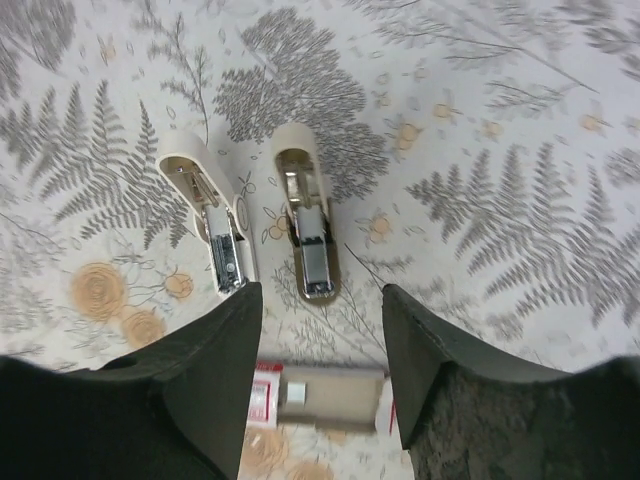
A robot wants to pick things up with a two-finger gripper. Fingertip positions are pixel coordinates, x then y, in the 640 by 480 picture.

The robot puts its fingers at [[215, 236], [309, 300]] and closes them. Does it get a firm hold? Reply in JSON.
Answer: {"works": false, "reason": "slips"}

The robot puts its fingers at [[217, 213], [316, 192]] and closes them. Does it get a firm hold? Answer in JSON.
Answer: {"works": false, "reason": "finger_hits_object"}

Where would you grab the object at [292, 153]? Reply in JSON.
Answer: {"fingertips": [[273, 253], [342, 107]]}

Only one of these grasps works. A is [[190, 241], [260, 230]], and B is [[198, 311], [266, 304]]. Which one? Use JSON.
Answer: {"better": "A", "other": "misses"}

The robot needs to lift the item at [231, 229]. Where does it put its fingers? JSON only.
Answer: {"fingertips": [[147, 185], [251, 193]]}

